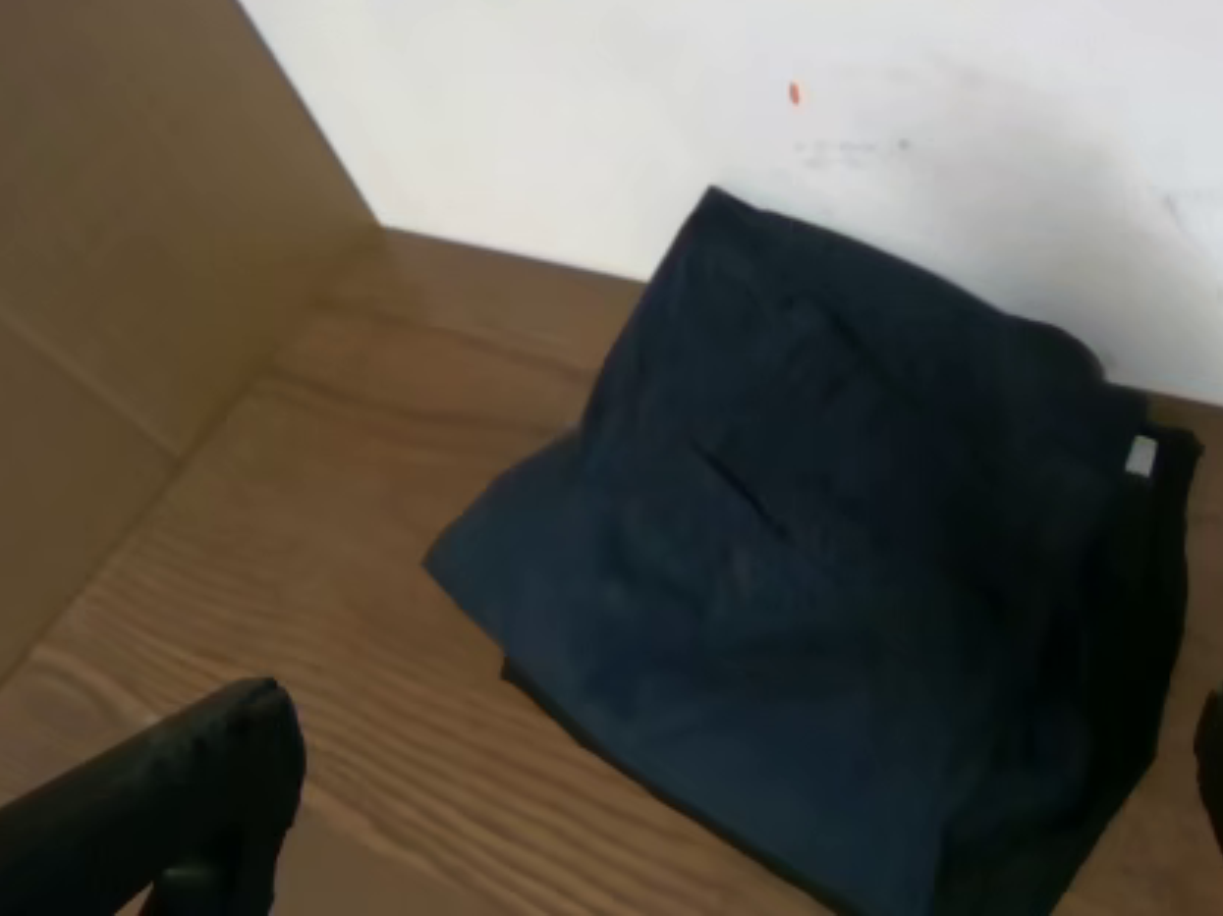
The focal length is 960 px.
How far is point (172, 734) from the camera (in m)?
0.078
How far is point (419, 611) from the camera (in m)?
0.511
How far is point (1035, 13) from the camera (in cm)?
37.4
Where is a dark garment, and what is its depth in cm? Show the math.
Location: (820, 578)
Edges: (597, 387), (1149, 754)
Apparent size = √((1149 - 597)² + (754 - 387)²) = 663 px
True size ≈ 29.2 cm
Distance = focal length × true size / apparent size = 960 × 29.2 / 663 = 42.3 cm
